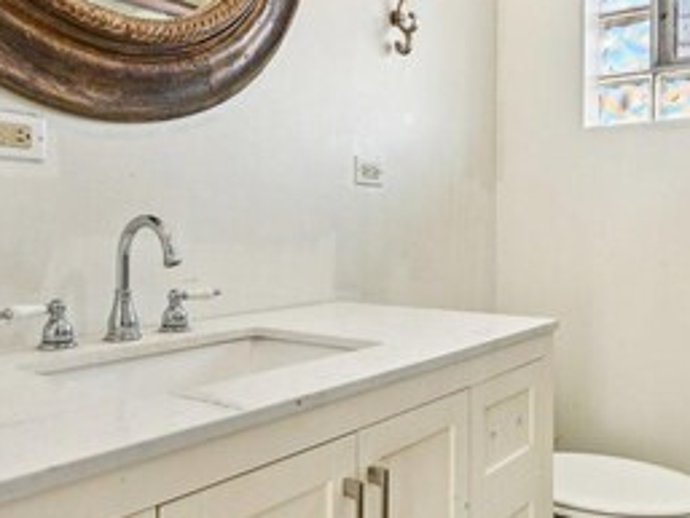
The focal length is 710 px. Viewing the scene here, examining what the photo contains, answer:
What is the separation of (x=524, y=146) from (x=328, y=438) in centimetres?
165

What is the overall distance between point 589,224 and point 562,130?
32 cm

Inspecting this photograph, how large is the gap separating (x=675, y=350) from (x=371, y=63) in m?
1.19

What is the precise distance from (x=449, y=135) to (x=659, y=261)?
2.37 feet

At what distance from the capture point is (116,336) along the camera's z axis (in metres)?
1.20

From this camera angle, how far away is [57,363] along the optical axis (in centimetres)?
106

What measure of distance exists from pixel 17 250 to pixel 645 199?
1.67 metres

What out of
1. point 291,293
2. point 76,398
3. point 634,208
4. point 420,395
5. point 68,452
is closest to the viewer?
point 68,452

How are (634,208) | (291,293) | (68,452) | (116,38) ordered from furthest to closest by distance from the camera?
(634,208) > (291,293) > (116,38) > (68,452)

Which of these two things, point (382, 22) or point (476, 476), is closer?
point (476, 476)

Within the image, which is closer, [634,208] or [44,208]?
[44,208]

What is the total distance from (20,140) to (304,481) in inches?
27.3

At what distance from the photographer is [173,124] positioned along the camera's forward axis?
134 cm

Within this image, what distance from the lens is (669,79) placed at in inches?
79.8

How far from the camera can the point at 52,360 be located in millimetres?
1051

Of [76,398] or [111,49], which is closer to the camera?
[76,398]

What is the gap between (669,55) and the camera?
2.03m

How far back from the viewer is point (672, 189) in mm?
1978

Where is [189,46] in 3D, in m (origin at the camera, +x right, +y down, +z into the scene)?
(-0.28, -0.40, 1.32)

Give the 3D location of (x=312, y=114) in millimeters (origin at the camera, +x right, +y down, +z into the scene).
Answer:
(-66, -343, 1632)

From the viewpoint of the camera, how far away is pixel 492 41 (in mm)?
2303

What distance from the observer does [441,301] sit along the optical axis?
6.81 feet

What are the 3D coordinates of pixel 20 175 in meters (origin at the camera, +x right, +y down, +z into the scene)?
(-0.49, -0.13, 1.13)
